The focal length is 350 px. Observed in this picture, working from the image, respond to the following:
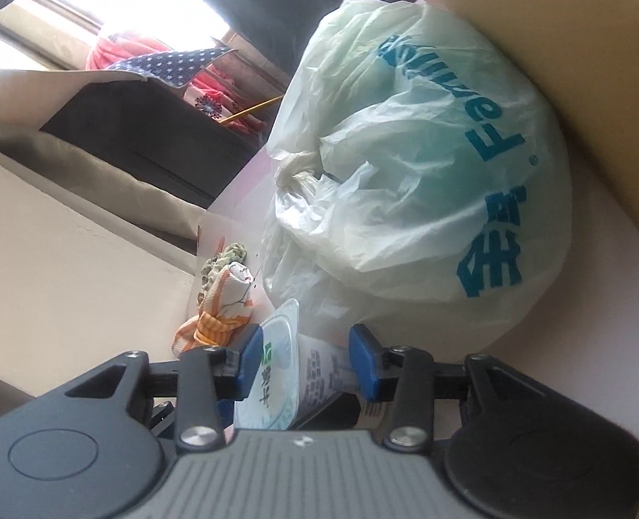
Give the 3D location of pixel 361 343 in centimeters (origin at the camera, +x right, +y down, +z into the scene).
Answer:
(1.3, 2.7, 11.1)

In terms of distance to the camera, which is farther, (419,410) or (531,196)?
(531,196)

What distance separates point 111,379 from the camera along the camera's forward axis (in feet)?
0.25

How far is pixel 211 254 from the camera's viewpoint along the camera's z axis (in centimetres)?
48.9

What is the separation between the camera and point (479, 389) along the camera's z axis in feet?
0.24

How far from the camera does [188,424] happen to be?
6.0 cm

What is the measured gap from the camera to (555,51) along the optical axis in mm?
81

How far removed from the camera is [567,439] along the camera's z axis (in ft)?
0.16

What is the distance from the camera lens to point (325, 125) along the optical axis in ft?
0.53

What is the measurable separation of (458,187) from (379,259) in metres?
0.04

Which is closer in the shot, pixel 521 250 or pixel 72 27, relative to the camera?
pixel 521 250

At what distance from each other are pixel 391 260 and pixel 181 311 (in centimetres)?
48.1

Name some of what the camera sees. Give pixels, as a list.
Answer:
- cup (289, 377)

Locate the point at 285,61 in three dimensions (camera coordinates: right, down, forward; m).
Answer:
(-0.124, -0.767, 1.228)

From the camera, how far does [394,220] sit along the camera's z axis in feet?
0.42

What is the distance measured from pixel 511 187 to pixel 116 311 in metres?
0.51

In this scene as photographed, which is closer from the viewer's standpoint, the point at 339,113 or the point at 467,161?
the point at 467,161

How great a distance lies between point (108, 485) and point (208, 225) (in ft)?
1.83
